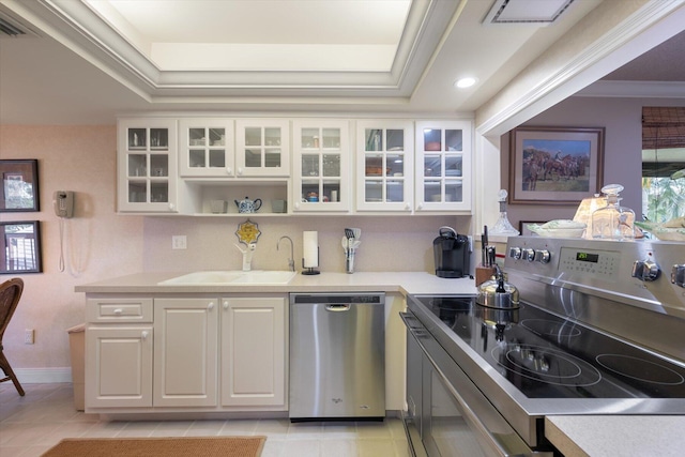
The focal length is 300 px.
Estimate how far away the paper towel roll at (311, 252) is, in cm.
233.6
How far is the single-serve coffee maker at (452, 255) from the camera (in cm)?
221.1
